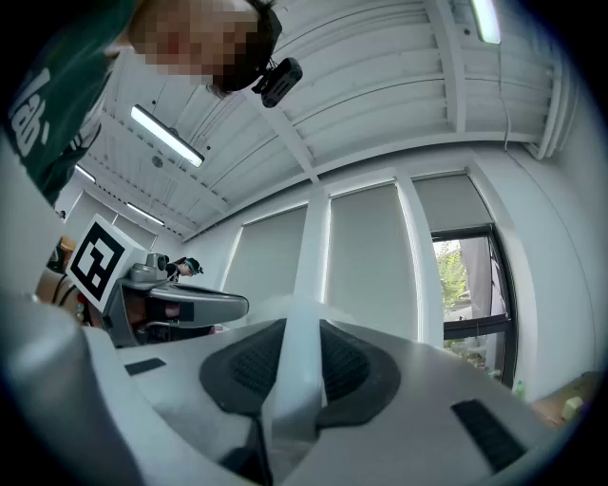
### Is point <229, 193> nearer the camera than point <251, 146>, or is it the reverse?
point <251, 146>

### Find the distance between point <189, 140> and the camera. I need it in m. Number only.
1.32

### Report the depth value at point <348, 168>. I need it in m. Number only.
1.51

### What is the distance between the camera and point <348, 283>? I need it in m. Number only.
1.16

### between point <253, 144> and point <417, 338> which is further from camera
point <253, 144>

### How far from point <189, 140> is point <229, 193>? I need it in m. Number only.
1.04

